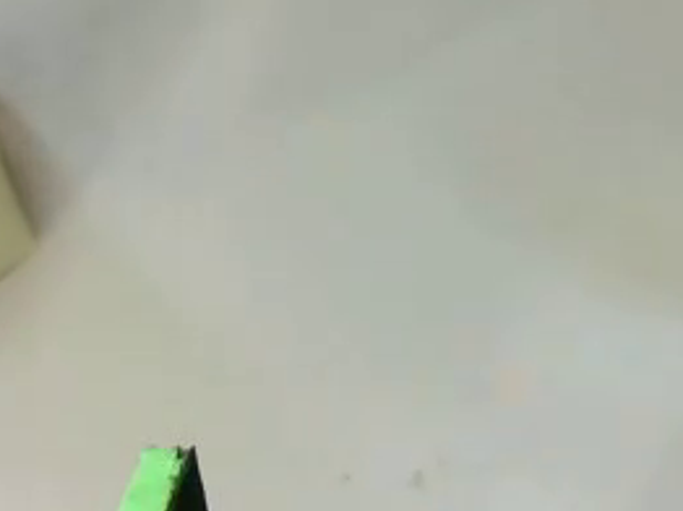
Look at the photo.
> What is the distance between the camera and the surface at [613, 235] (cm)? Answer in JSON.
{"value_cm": 33.5}
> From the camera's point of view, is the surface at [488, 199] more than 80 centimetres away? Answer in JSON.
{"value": false}
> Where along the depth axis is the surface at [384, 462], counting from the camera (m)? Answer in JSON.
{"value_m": 0.328}
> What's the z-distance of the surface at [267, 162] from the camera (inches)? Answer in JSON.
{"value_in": 16.1}
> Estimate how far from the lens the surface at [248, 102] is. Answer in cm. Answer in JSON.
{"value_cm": 42.8}
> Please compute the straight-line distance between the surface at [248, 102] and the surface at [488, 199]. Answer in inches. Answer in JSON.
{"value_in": 5.1}
